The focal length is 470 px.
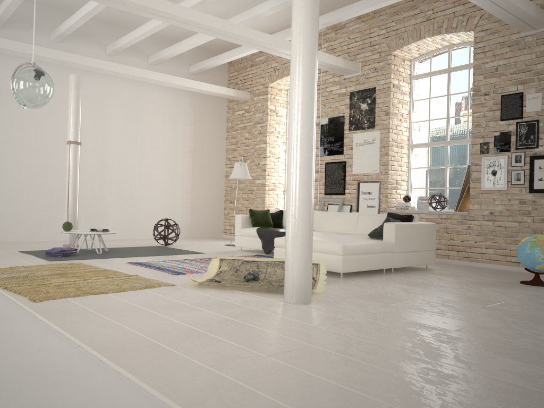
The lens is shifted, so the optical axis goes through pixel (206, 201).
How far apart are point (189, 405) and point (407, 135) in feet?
27.3

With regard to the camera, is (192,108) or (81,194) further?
(192,108)

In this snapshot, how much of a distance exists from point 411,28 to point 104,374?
8.29 meters

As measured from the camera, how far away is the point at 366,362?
8.51 feet

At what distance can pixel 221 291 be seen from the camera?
4.61m

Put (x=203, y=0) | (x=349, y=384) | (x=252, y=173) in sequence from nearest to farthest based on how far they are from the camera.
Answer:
(x=349, y=384)
(x=203, y=0)
(x=252, y=173)

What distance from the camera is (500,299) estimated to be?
462cm

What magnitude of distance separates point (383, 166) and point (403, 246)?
9.10 ft

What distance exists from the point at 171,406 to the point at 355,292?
10.6ft

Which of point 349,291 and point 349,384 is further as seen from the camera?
point 349,291

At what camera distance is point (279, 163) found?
11509 millimetres

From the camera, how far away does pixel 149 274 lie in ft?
18.3

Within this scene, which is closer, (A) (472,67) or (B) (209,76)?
(A) (472,67)

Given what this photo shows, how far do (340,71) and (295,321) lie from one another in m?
6.90

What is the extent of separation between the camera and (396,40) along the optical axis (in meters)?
8.61

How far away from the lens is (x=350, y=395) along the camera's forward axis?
2.13 meters

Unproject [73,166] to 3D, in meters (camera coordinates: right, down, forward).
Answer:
(-2.39, -0.64, 8.48)

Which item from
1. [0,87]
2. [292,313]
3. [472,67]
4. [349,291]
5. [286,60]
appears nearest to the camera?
[292,313]

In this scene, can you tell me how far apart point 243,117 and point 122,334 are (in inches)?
377

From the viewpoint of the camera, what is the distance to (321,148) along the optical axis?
990 cm

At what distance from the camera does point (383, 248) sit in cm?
608

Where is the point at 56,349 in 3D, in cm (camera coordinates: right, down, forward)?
(-87, 85, 274)

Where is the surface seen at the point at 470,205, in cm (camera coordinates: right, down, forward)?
(418, 7, 749)
